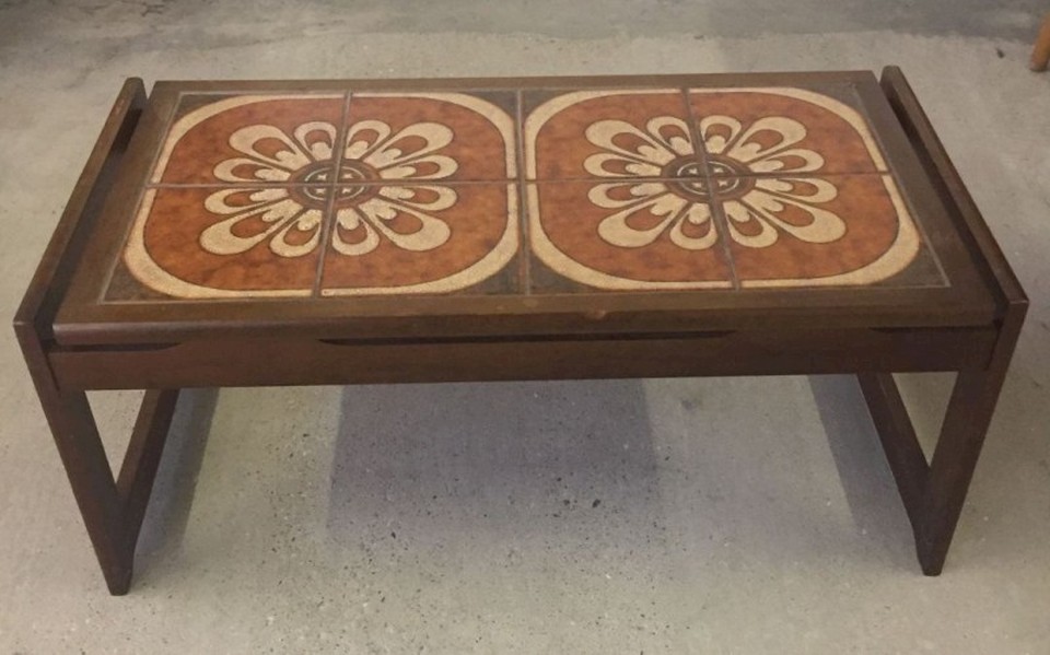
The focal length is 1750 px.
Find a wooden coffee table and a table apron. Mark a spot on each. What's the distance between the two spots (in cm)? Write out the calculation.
Wooden coffee table: at (513, 252), depth ≈ 172.2 cm
Table apron: at (521, 359), depth ≈ 167.2 cm
Offset across the image ≈ 10.5 cm
Depth offset = 172.2 − 167.2 = 5.0 cm
Total distance = √(offset across the image² + depth offset²) = √(10.5² + 5.0²) = 11.6 cm
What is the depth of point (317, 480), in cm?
196.9
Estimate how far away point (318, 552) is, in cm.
188.3
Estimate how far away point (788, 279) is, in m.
1.688
